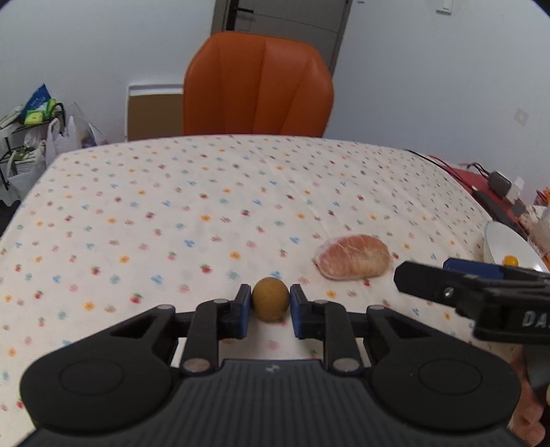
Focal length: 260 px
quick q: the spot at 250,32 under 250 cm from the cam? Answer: Yes.
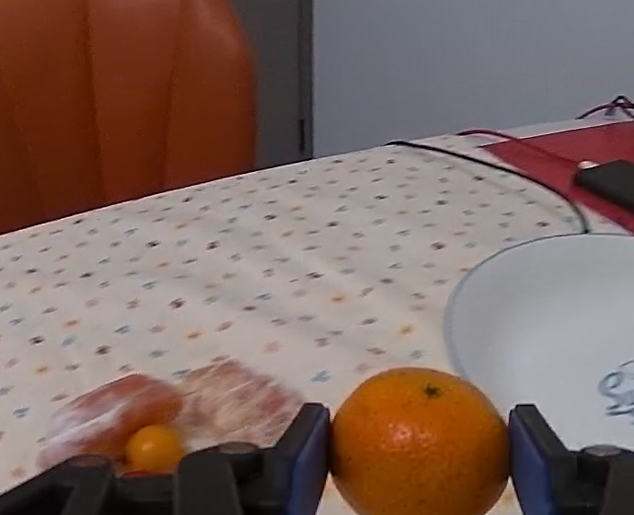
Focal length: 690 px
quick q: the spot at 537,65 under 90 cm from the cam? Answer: No.
